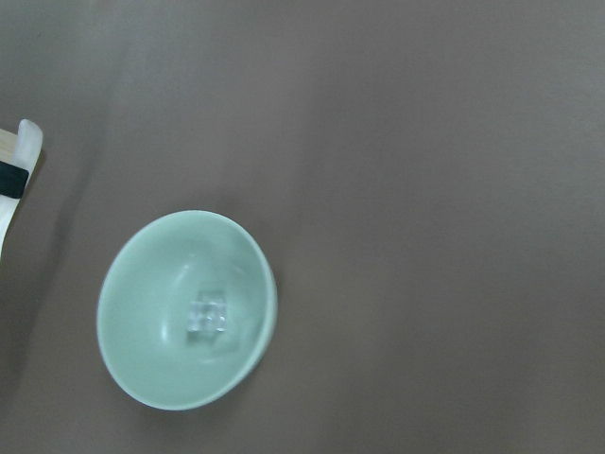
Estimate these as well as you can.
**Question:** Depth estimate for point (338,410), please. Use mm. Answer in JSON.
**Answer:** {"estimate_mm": 302}

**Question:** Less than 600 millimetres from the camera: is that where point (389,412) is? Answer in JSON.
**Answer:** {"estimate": true}

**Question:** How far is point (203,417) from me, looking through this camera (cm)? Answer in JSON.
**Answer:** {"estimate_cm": 32.8}

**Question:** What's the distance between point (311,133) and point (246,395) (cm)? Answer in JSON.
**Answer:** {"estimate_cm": 21.1}

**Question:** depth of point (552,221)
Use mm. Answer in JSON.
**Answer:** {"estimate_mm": 292}

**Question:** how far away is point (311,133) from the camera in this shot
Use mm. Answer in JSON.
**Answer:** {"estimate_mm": 362}

